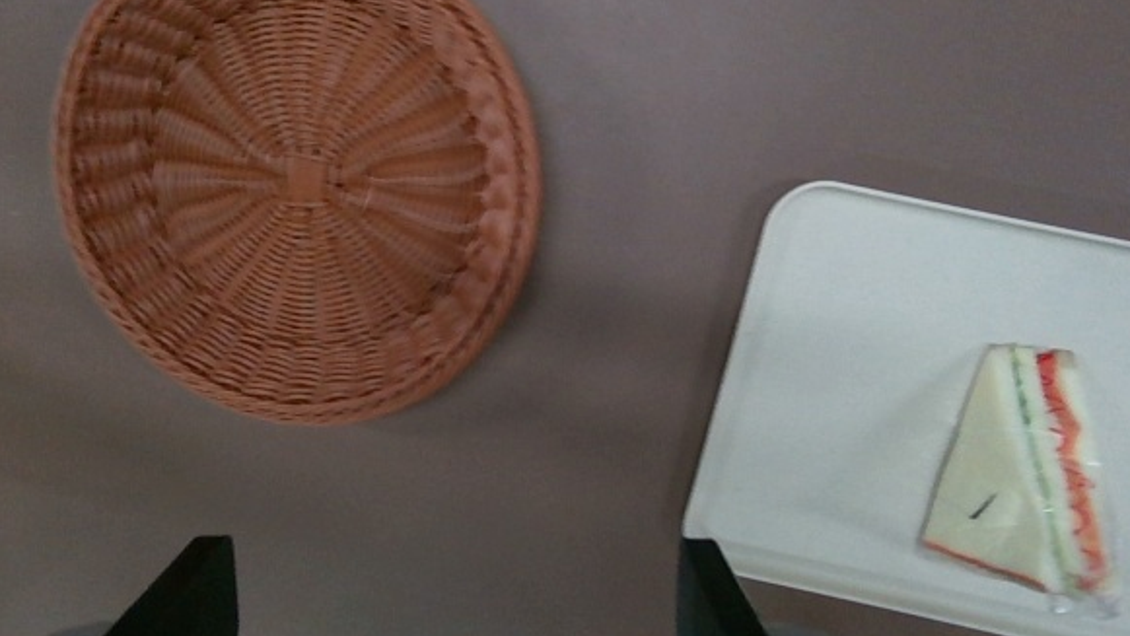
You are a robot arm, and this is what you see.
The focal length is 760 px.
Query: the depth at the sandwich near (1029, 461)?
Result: Looks like 453 mm.
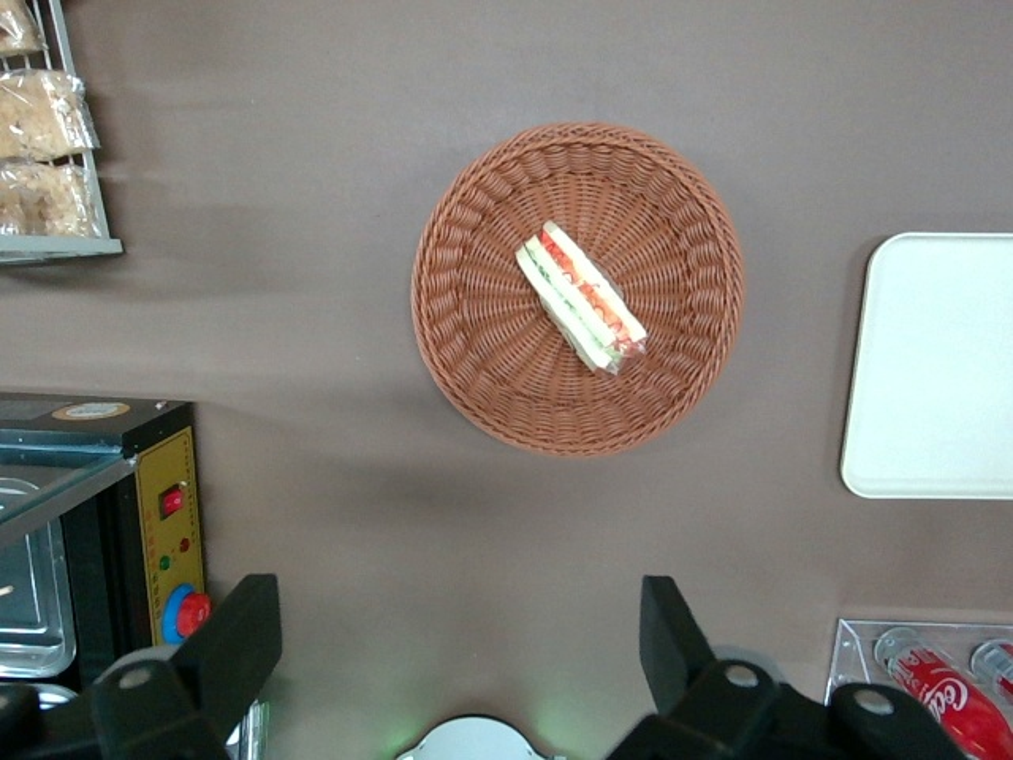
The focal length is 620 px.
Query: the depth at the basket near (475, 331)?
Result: Looks like 595 mm.
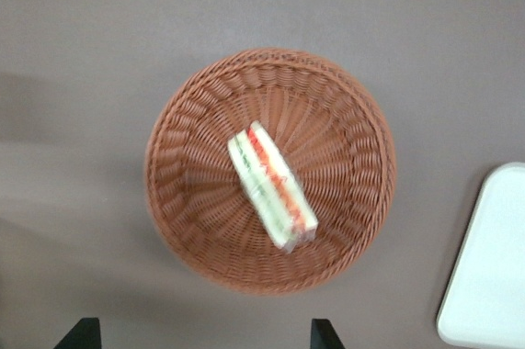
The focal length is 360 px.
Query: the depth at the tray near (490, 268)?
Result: Looks like 496 mm.
